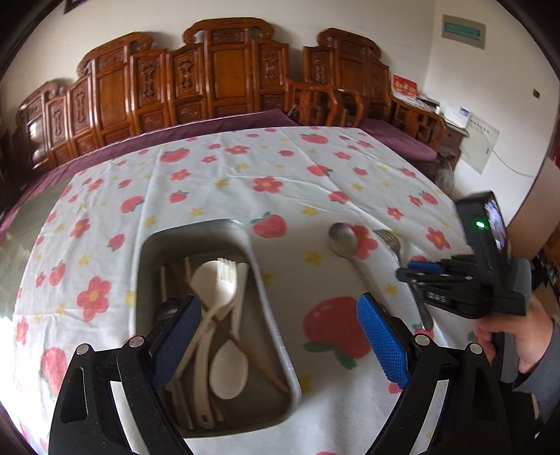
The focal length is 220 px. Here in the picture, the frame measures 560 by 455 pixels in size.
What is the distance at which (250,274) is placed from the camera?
250 mm

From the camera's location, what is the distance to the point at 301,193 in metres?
0.367

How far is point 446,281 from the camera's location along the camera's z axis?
172 mm

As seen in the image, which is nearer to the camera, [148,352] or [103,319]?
[148,352]

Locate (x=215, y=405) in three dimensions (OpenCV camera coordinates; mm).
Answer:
(-58, 150, 144)

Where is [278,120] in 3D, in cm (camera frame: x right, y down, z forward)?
(-0.8, -59.0, 96.7)

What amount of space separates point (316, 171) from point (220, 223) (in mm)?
267

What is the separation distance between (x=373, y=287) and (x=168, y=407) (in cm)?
26.4

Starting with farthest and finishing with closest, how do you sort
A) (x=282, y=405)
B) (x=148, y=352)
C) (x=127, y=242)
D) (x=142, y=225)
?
(x=142, y=225) → (x=127, y=242) → (x=282, y=405) → (x=148, y=352)

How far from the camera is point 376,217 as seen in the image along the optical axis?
0.336 meters

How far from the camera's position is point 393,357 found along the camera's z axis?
0.067 metres

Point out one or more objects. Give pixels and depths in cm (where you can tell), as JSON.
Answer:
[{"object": "metal spoon", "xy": [343, 239], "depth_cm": 28.2}, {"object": "purple cloth", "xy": [210, 129], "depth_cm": 87.7}, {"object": "metal tray", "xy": [261, 315]}, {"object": "metal fork", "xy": [389, 238], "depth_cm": 30.5}, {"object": "white fork", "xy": [228, 270], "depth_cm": 21.3}]

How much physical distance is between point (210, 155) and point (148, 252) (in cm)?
32.3

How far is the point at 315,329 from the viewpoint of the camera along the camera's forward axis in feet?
0.685

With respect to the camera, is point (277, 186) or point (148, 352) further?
point (277, 186)

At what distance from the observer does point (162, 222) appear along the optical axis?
0.300 meters

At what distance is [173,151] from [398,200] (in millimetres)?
545

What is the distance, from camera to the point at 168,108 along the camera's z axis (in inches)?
35.82
